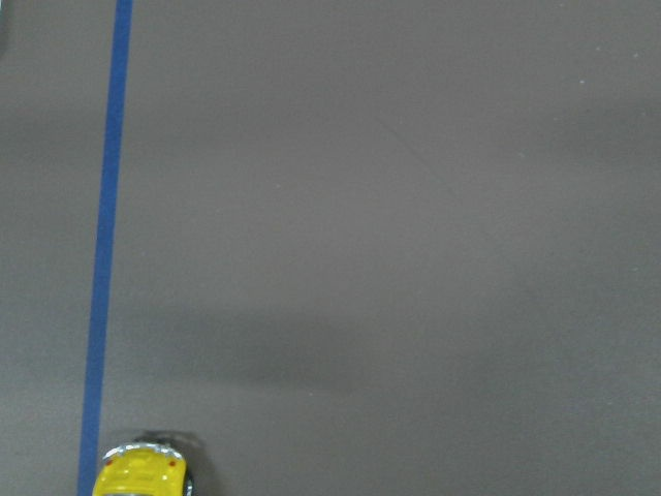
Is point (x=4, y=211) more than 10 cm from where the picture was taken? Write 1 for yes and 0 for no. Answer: 1
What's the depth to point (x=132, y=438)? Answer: about 25.8 cm
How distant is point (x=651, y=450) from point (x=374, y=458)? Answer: about 13.5 cm
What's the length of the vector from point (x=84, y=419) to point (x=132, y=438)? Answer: about 3.0 cm
